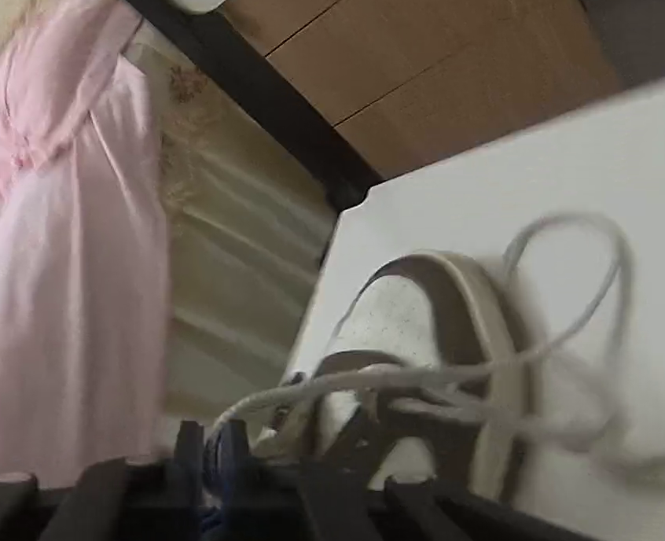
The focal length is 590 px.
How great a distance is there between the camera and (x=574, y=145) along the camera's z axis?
0.334 m

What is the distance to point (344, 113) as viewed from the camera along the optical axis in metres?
0.791

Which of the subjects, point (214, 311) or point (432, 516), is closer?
point (432, 516)

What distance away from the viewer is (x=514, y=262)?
324mm

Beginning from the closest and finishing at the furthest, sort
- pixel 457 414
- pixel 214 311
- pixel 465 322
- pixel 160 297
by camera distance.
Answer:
pixel 457 414
pixel 465 322
pixel 160 297
pixel 214 311

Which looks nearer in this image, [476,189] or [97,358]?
[476,189]

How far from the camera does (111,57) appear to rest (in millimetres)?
741

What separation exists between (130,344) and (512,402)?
446 millimetres

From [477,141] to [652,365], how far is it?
0.607m

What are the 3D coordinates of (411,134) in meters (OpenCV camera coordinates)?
(0.115, -0.189, 0.809)

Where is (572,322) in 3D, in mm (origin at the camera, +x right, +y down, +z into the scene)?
(123, 25, 279)

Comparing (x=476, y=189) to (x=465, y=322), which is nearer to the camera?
(x=465, y=322)

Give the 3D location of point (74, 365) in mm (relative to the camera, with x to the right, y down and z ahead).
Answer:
(-253, 94, 535)

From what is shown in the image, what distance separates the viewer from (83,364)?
54.2 centimetres

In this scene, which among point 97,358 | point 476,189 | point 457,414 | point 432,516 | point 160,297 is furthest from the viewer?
point 160,297

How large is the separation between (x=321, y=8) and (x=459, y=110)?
0.230m

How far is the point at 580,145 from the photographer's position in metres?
0.331

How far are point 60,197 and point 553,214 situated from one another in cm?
52.5

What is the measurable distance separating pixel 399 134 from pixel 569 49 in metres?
0.272

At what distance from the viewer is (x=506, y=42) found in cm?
66.4

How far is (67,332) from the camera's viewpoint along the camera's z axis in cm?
54.6

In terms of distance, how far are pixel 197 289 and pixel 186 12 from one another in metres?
0.382

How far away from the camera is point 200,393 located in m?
0.640
